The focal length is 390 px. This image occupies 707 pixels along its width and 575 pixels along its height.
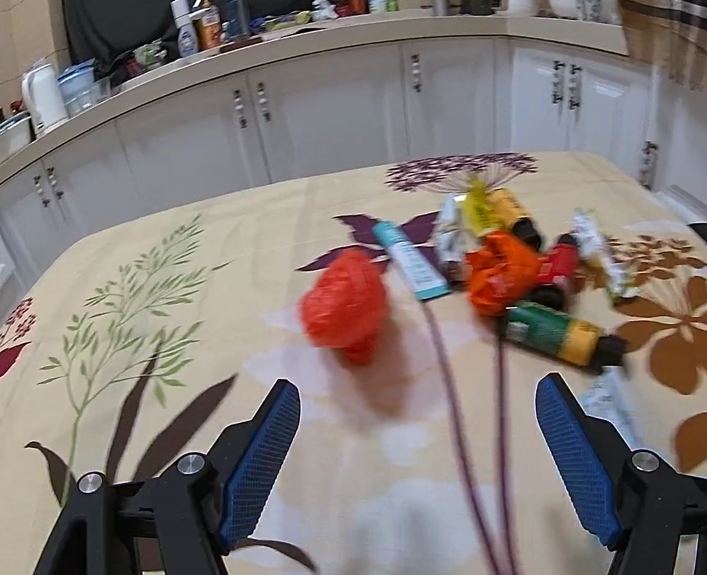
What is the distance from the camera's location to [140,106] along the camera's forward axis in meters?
0.937

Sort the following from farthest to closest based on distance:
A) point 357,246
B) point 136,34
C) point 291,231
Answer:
point 136,34 → point 291,231 → point 357,246

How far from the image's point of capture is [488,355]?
0.206 metres

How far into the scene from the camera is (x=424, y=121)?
3.654 ft

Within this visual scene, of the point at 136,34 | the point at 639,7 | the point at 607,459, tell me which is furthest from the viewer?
the point at 136,34

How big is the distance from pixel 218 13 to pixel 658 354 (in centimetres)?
177.7

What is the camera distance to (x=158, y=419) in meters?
0.210

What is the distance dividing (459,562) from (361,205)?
315 mm

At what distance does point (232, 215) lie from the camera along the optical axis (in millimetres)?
413

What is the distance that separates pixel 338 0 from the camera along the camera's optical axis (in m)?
1.309

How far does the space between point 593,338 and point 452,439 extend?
0.298 feet

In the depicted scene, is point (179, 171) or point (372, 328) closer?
point (372, 328)

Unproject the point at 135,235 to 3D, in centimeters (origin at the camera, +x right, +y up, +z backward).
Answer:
(-28.7, 6.5, -44.2)

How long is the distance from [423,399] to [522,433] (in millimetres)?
54

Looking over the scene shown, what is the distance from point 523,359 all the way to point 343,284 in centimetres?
11.0

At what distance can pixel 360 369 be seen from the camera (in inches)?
8.55

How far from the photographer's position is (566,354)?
0.596 ft

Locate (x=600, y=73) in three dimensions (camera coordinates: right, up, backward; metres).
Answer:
(0.533, 0.491, -0.640)

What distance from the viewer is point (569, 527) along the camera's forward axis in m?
0.122

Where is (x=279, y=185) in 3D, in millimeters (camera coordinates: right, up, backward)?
(-92, 121, -451)

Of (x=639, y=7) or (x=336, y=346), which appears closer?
(x=336, y=346)

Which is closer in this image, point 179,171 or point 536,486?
point 536,486

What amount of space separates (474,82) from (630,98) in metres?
0.560
